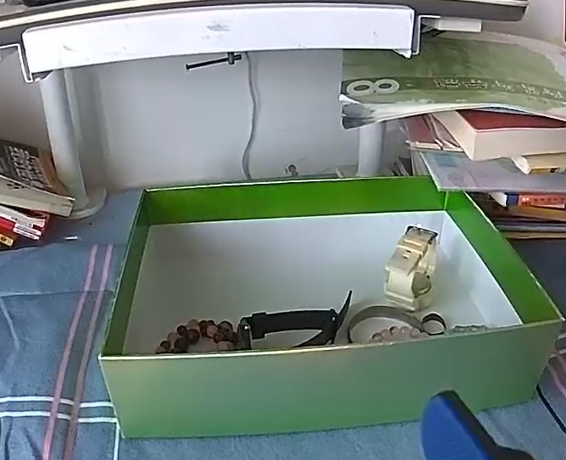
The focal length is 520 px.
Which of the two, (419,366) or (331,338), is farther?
(331,338)

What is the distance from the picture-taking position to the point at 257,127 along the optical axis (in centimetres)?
63.1

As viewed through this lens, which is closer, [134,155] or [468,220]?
[468,220]

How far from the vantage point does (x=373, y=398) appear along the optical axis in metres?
0.292

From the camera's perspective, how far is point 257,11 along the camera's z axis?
29.1 cm

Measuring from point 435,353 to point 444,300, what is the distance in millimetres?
143

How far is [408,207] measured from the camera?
0.463 m

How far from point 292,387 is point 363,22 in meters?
0.221

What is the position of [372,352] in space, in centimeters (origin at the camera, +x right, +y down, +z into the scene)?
(4.9, 6.5, 27.0)

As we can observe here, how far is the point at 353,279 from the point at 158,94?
1.068 feet

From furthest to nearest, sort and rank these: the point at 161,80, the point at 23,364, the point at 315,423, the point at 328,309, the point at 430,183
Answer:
the point at 161,80, the point at 430,183, the point at 328,309, the point at 23,364, the point at 315,423

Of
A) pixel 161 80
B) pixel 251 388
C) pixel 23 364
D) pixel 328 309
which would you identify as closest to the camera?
pixel 251 388

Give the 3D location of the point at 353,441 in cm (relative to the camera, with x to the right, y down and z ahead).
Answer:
(4.6, 12.8, 29.8)

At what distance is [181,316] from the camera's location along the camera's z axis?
390 mm

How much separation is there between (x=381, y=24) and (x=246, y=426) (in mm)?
259

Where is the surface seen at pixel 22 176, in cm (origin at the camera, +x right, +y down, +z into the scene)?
(-26.8, -5.8, 49.0)

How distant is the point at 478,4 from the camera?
324 millimetres

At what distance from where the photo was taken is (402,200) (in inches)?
18.08

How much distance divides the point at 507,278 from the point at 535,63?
225 mm

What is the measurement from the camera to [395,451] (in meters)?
0.292

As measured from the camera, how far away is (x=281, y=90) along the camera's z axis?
24.12 inches

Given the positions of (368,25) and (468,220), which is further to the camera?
(468,220)

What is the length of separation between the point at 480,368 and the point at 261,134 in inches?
16.74
